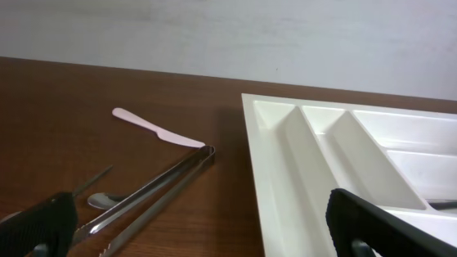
The distance separating the white plastic knife from the fingertips is 12.5 inches.
